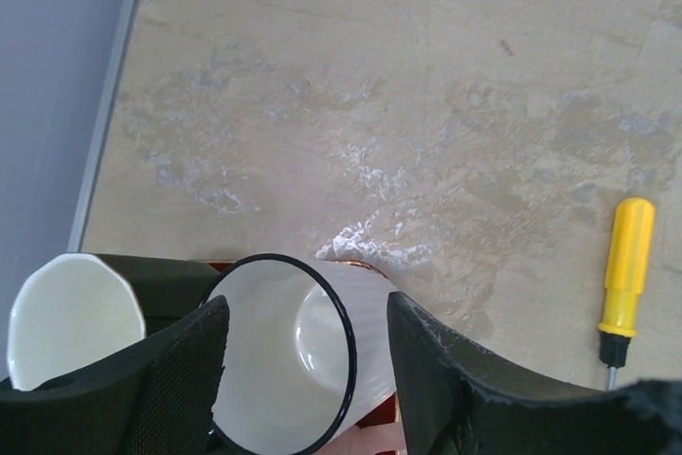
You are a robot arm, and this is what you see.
Quick one: fingertip distance to the yellow screwdriver near 625,275, in millimetres?
198
